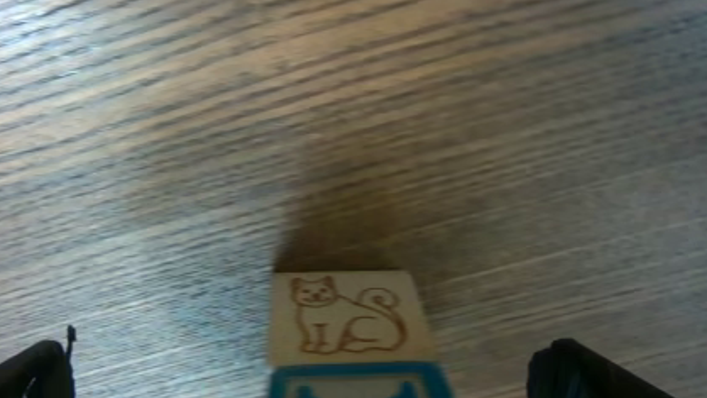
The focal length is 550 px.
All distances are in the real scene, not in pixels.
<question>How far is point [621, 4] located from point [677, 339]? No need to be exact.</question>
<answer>around 8 cm</answer>
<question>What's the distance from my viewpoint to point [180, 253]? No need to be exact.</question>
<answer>around 12 cm</answer>
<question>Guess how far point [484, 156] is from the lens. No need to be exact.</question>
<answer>around 12 cm</answer>
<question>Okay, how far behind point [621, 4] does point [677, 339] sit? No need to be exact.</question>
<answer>around 3 cm</answer>
